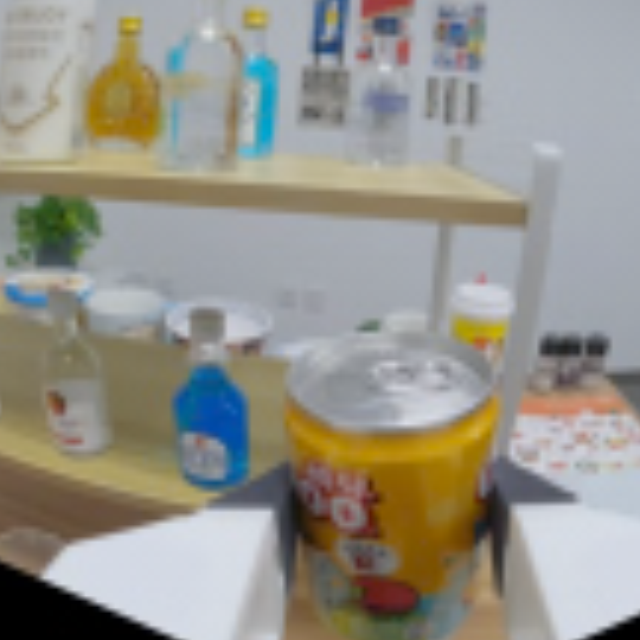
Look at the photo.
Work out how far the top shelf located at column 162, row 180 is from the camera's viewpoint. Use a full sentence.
The top shelf located at column 162, row 180 appears at a camera distance of 199 millimetres.
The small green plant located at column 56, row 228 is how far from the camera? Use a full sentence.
Relative to the camera, the small green plant located at column 56, row 228 sits at a depth of 1394 millimetres.
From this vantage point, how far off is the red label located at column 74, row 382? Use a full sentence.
The red label located at column 74, row 382 sits 264 millimetres from the camera.
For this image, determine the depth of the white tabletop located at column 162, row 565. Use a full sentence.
Seen from the camera, the white tabletop located at column 162, row 565 lies at a depth of 79 millimetres.
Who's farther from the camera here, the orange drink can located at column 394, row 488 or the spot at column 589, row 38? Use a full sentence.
Checking the orange drink can located at column 394, row 488 against the spot at column 589, row 38, the farther from the camera turns out to be the spot at column 589, row 38.
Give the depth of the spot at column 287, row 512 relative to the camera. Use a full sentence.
The spot at column 287, row 512 is at a depth of 116 millimetres.
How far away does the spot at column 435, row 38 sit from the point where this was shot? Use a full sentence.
The spot at column 435, row 38 sits 1754 millimetres from the camera.
